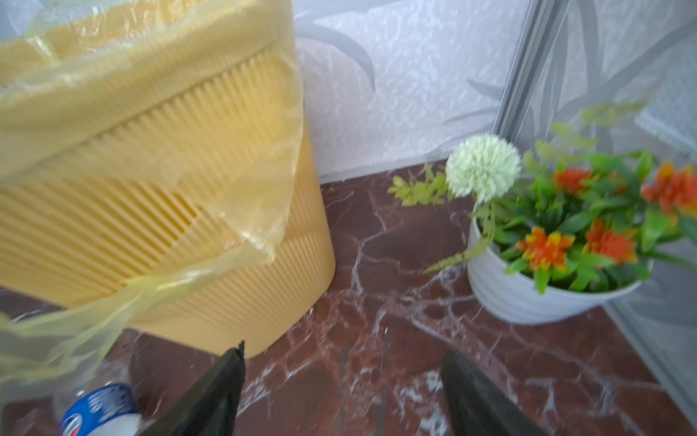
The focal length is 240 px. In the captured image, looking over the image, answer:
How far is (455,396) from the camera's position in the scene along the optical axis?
0.083 m

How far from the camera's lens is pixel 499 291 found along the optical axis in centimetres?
23.4

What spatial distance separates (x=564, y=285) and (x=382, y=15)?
375 mm

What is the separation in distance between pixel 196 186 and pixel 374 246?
0.286 meters

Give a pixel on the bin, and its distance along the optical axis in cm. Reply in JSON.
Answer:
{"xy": [151, 189], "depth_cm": 11.9}

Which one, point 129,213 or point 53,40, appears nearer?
point 129,213

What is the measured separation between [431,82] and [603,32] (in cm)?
20.0

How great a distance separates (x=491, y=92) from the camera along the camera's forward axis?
0.434 m

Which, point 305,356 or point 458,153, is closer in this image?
point 458,153

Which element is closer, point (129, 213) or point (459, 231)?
point (129, 213)

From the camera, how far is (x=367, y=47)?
373 mm

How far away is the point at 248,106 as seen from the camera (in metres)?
0.139

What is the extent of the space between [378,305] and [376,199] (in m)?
0.181

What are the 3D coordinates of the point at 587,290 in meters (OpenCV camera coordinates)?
(0.199, 0.052, 0.196)

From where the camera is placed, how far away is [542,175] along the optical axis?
21.1 centimetres

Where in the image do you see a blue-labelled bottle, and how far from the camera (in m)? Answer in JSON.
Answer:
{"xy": [98, 411], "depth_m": 0.252}

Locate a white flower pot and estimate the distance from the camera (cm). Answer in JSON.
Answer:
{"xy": [528, 294], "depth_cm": 20.5}

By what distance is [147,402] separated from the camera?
0.301 m

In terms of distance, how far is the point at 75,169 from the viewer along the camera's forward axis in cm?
9.9

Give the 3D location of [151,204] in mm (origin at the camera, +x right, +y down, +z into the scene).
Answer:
(-94, -8, 123)
